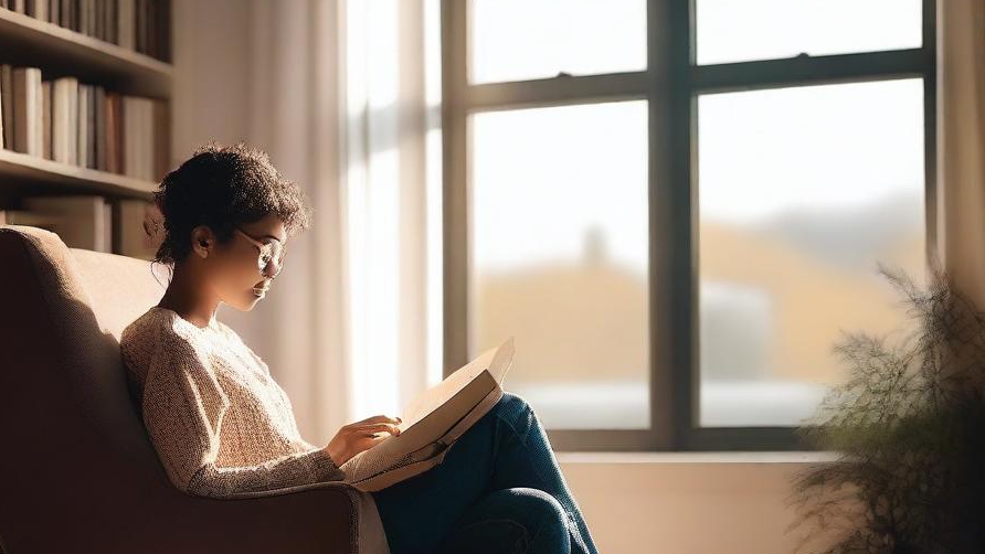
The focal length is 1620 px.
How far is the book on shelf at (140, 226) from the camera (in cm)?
417.2
